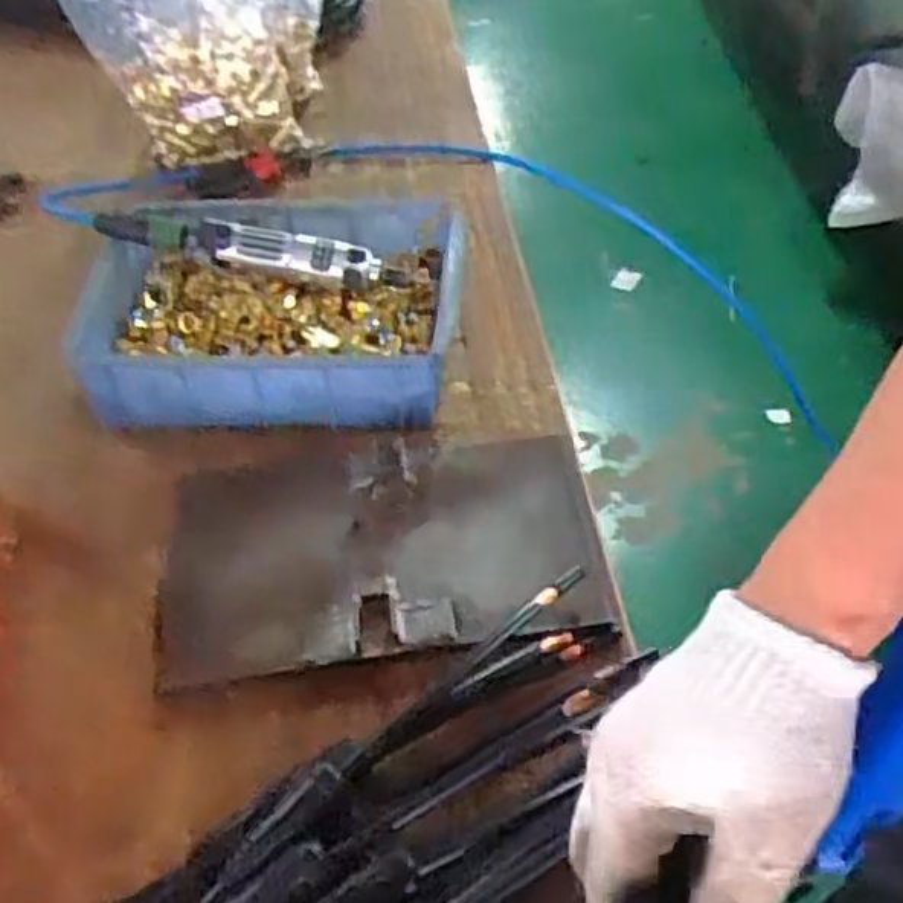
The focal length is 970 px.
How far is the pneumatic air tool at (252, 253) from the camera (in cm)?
81.8
